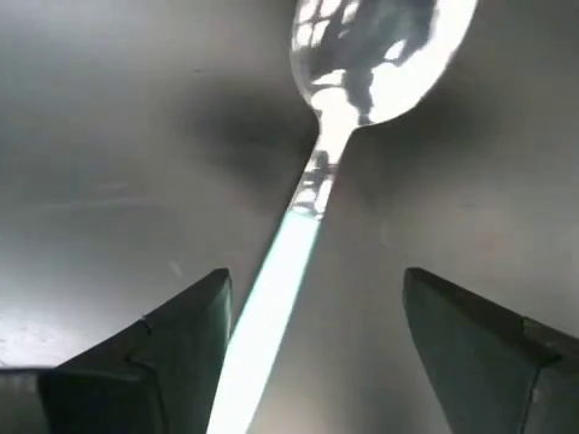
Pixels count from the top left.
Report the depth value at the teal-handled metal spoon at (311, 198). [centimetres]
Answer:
13.5
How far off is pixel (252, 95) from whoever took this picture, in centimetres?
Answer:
12.2
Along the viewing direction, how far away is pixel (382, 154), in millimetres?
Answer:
127
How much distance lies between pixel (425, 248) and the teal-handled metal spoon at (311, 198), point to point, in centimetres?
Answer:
4.5
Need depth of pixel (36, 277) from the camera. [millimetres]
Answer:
157
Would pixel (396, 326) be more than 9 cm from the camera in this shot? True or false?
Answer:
true
